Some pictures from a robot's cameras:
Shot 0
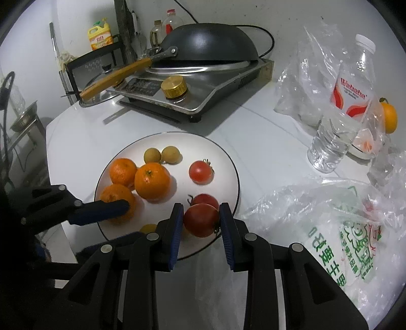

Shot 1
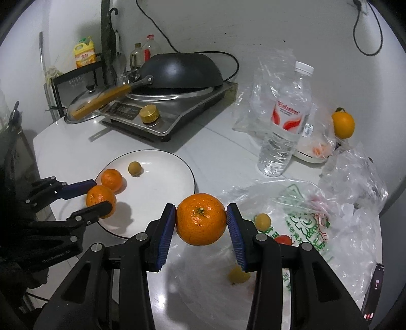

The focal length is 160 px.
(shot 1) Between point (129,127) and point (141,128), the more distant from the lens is point (129,127).
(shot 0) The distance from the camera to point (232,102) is 342 mm.
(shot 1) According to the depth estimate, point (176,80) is 379 mm from the camera.
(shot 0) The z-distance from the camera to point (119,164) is 177 mm.
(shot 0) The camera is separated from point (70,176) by 223 mm.
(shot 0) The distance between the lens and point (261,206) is 165 mm.
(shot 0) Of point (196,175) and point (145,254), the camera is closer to point (145,254).
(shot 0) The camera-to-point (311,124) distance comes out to 272 mm.
